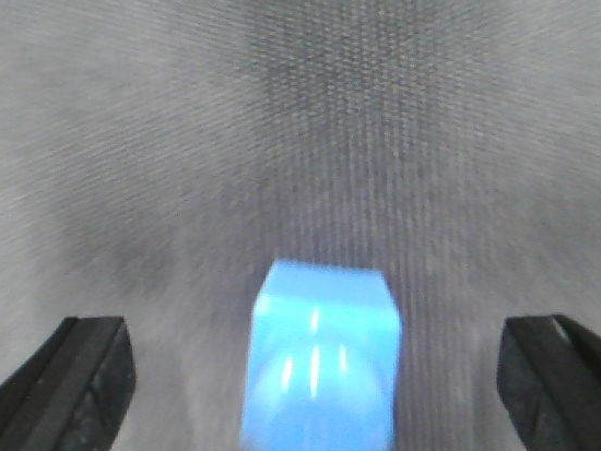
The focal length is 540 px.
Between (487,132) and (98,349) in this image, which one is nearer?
(98,349)

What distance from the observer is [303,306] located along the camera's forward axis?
0.11m

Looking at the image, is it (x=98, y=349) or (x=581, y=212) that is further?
(x=581, y=212)

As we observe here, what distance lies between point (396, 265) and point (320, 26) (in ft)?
0.21

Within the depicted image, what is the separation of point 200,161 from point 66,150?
0.03 metres

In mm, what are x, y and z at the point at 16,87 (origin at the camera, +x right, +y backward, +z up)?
(-71, -138, 35)

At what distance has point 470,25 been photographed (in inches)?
5.32

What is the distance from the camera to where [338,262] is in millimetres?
142

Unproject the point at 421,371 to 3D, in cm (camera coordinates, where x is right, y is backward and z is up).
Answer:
(3.1, -14.1, -3.8)

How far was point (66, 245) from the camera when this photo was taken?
0.459 ft

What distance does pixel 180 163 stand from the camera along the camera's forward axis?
0.14 meters

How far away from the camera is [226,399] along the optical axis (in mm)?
143

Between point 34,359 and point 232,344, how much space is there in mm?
50

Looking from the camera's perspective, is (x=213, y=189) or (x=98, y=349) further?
(x=213, y=189)

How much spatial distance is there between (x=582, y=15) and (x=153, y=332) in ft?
0.44

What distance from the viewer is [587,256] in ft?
0.44

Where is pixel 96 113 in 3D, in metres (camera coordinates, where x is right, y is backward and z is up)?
(-0.053, -0.144, 0.030)

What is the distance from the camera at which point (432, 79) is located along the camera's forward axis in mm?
137

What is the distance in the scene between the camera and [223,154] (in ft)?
0.48

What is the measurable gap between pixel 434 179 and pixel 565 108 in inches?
1.43

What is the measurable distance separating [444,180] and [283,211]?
4.3cm
